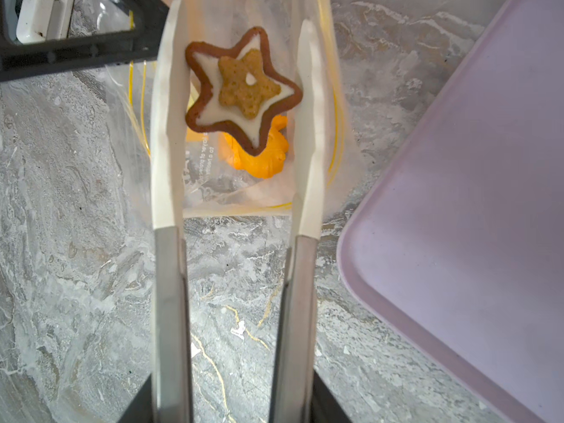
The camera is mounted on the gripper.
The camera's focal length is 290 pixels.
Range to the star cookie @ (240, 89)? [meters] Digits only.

0.113

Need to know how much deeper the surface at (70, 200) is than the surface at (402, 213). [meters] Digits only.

0.078

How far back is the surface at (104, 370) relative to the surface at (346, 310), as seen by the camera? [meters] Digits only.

0.043

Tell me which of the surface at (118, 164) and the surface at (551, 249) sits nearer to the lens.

surface at (551, 249)

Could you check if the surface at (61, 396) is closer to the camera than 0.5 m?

yes

